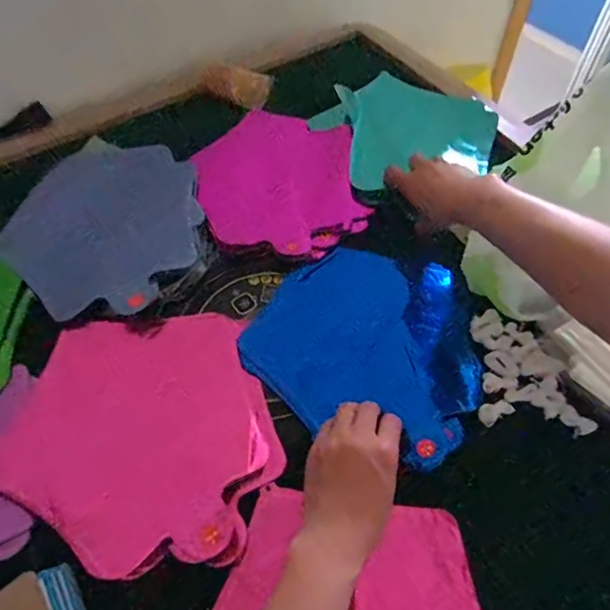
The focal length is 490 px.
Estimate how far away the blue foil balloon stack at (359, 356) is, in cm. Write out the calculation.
Opposite edges: (241, 362), (481, 363)
Actual size ≈ 24.7 cm
Size in the image = √((481 - 241)² + (363 - 362)²) = 240 px
Distance = focal length × actual size / size in the image = 490 × 24.7 / 240 = 50.4 cm
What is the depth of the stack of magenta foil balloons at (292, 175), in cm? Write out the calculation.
Opposite edges: (201, 207), (371, 208)
Actual size ≈ 21.9 cm
Size in the image = √((371 - 201)² + (208 - 207)²) = 170 px
Distance = focal length × actual size / size in the image = 490 × 21.9 / 170 = 63.1 cm
